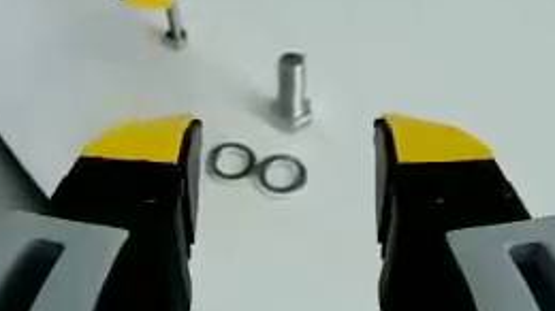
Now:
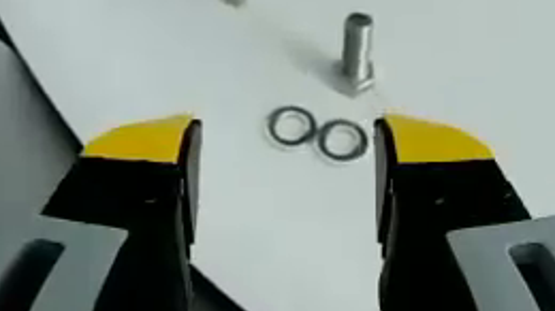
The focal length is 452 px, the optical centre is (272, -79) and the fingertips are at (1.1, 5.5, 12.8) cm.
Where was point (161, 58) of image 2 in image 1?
[106, 98]
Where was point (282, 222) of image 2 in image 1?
[229, 251]
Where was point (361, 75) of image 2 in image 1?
[298, 112]
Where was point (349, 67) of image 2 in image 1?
[285, 104]
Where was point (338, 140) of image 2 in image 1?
[277, 173]
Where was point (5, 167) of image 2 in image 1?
out of view
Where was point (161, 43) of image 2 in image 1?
[106, 84]
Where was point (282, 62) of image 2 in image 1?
[221, 101]
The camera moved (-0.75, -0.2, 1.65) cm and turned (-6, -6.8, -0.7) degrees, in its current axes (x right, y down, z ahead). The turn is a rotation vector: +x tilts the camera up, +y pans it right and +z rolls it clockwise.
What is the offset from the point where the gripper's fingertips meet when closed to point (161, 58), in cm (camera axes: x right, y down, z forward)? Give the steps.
Match in image 1: (106, 98)
Lens distortion: too large to triangulate
Depth by eye: about 34.7 cm
Right of the camera: about -9.0 cm
Down from the camera: about 11.2 cm
Offset = (right, down, depth) - fingertips = (-9.0, 11.2, 34.7) - (1.1, 5.5, 12.8) = (-10.1, 5.7, 21.9) cm
Between the fingers? no
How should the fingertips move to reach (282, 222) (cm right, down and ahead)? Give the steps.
Match in image 1: (229, 251)
Lens distortion: too large to triangulate
Depth by eye: about 22.9 cm
Right of the camera: about 0.6 cm
Down from the camera: about 18.3 cm
Offset = (right, down, depth) - fingertips = (0.6, 18.3, 22.9) - (1.1, 5.5, 12.8) = (-0.5, 12.8, 10.1) cm
Between the fingers? no
